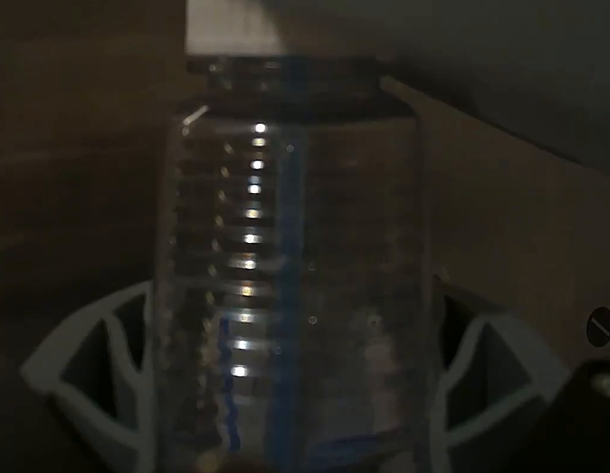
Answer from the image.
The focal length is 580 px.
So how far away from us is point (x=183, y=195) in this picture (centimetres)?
9.2cm.

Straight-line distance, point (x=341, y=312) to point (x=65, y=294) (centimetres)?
10.2cm.

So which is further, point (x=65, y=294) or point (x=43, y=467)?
Point (x=65, y=294).

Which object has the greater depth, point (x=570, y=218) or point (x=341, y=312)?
Point (x=570, y=218).

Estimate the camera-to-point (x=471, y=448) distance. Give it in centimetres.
8.1cm.

